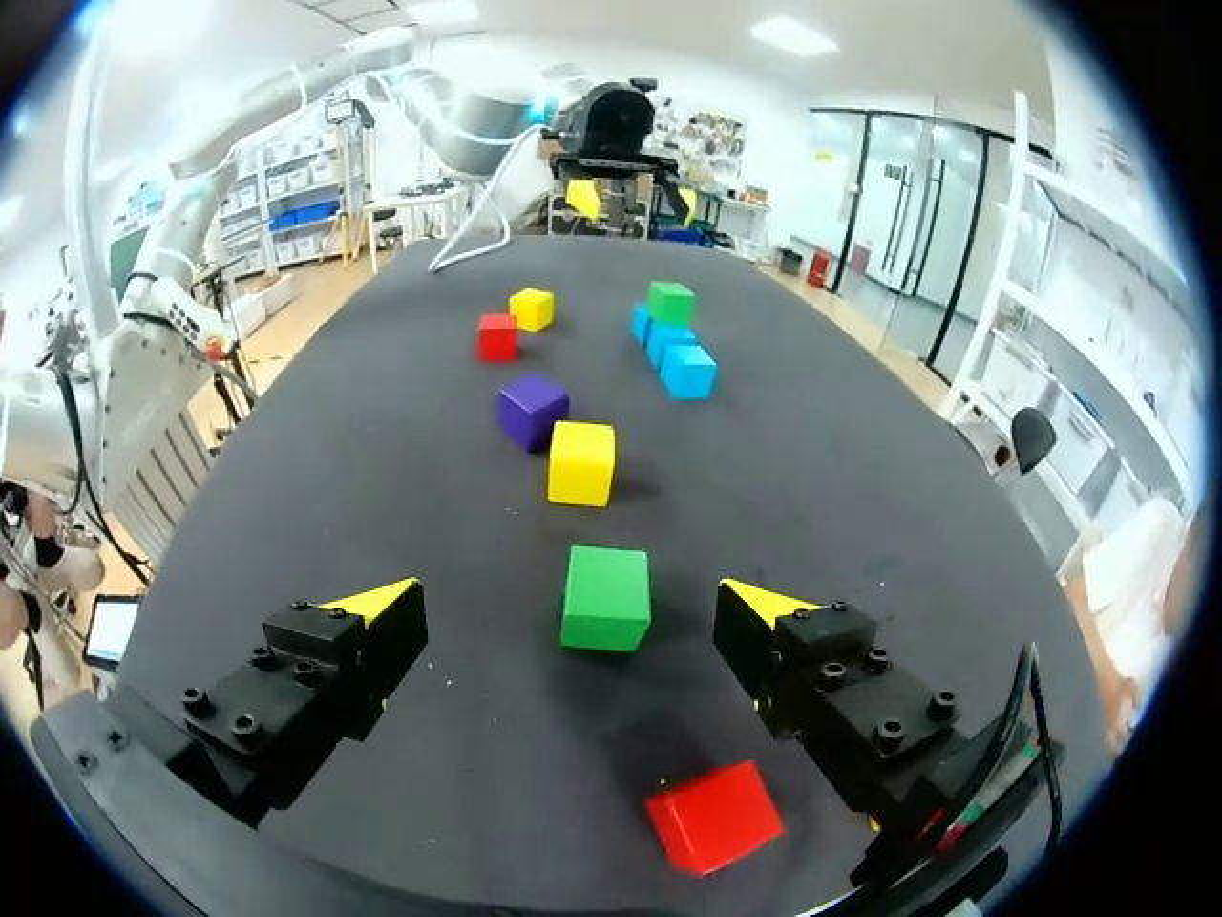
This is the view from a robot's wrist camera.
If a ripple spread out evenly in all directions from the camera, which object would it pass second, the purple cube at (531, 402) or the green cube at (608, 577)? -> The purple cube.
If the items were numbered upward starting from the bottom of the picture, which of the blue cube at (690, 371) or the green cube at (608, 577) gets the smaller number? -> The green cube.
